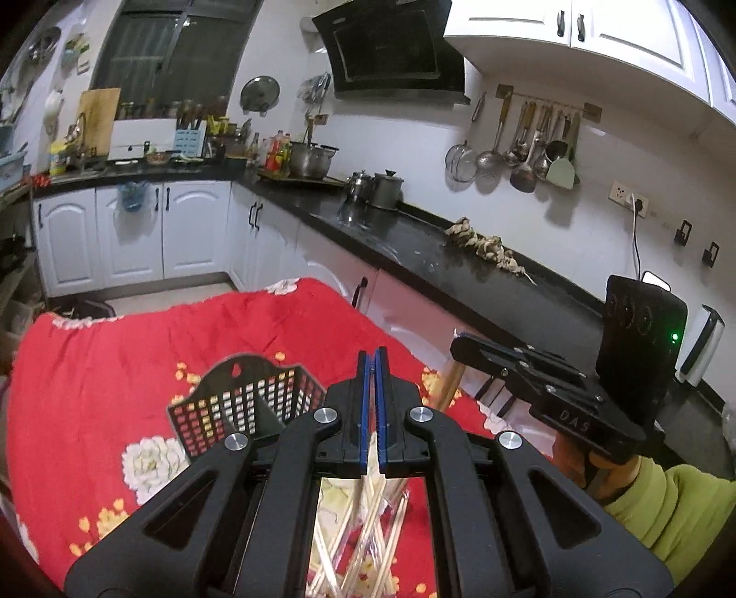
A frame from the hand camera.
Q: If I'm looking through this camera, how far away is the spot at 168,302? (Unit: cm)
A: About 136 cm
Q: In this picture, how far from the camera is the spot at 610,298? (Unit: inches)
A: About 6 in
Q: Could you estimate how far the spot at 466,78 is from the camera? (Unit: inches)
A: About 36 in
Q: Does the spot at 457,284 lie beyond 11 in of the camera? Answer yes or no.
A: Yes
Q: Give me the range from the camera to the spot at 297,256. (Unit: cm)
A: About 97 cm
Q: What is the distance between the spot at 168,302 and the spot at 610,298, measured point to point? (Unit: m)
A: About 1.82 m
